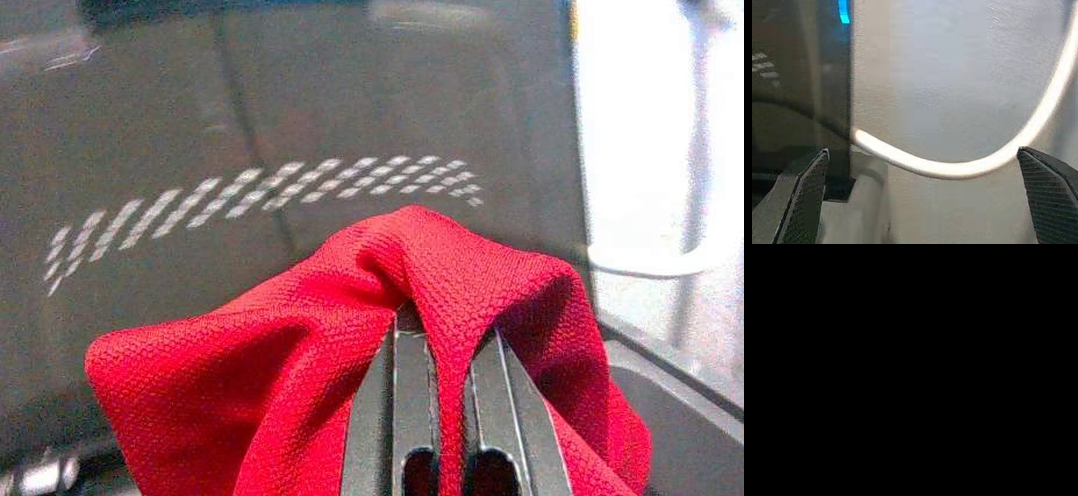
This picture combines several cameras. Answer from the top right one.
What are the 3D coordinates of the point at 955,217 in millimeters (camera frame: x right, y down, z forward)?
(63, 151, 494)

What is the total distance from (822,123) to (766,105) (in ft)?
0.192

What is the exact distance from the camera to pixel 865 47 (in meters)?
0.425

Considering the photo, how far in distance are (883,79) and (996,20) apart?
17.3 centimetres

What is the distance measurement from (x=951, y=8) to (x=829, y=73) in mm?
215

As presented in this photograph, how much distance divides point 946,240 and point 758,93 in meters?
0.367

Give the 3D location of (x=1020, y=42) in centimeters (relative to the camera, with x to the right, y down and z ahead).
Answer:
(14.4, -10.9, 43.7)

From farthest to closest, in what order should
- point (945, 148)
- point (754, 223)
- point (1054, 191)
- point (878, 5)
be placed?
point (945, 148) → point (878, 5) → point (1054, 191) → point (754, 223)

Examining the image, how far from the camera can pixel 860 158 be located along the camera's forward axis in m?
0.319

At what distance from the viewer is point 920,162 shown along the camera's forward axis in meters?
0.299

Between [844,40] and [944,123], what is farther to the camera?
[944,123]

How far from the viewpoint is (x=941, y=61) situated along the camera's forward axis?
44.1cm

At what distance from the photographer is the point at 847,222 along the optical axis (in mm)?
262

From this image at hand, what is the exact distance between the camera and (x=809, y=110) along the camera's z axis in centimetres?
29.6

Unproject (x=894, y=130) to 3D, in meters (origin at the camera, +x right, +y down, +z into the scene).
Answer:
(-0.032, 0.012, 0.464)

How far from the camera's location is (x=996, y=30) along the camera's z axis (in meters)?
0.430

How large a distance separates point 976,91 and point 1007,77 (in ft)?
0.152

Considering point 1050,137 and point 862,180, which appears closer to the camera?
point 862,180

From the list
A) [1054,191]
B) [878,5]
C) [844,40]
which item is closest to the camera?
[1054,191]

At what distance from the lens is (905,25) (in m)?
0.421

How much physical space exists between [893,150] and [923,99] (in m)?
0.169

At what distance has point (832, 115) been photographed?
0.968 ft

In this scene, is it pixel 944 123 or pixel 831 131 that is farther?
pixel 944 123
